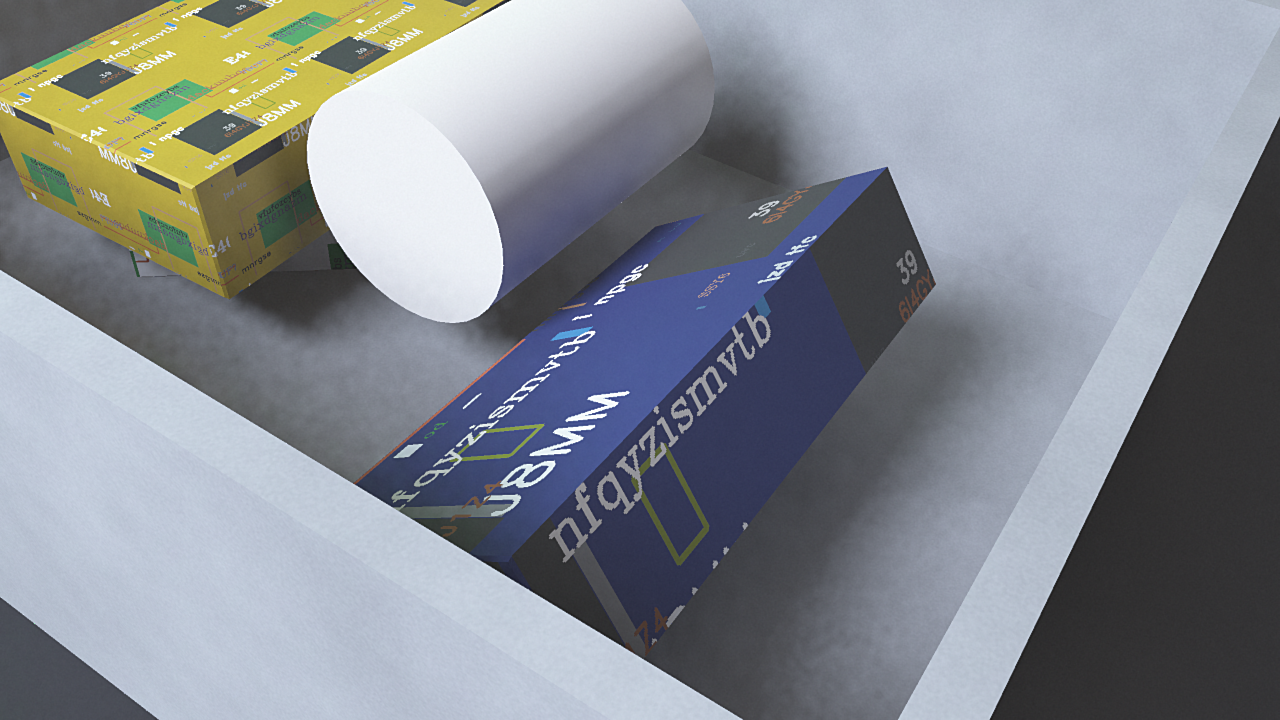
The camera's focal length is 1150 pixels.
**What's the distance from my viewpoint to the mug at (505, 144), in m? Tell me briefly.**
Estimated at 0.301 m.

**the depth at the box at (665, 402), in m? Answer in a sentence.**
The box at (665, 402) sits about 0.241 m away.

**Need depth of the spot at pixel (891, 108) from the camera. Answer in m. Tell me briefly.**
Roughly 0.406 m from the viewpoint.

